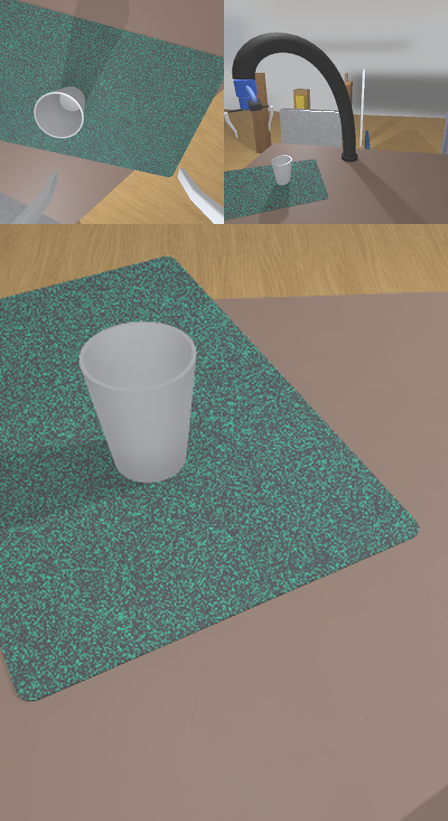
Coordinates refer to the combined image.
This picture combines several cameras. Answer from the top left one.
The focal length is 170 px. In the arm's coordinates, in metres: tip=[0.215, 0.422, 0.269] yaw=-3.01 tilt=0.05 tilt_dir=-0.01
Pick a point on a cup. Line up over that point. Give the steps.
Cup: pixel (60, 112)
Spot straight below the gripper: (114, 100)
Error right in the picture ≈ -0.113 m
Error up in the picture ≈ -0.019 m
Picture right, in the arm's axes = (cos(yaw), sin(yaw)) = (cos(-3.01), sin(-3.01)) = (-0.991, -0.131)
Picture up, in the arm's axes = (-sin(yaw), cos(yaw)) = (0.131, -0.991)
Move = error right × picture right + error up × picture up = -0.113 × (-0.991, -0.131) + (-0.019) × (0.131, -0.991) = (0.109, 0.034) m
Goal = tip + move = (0.215, 0.422) + (0.109, 0.034) = (0.324, 0.456) m
Length of the move = √(0.109² + 0.034²) = 0.114 m
Lined up before moving (within 0.02 m)? 0.114 ≥ 0.02, so no
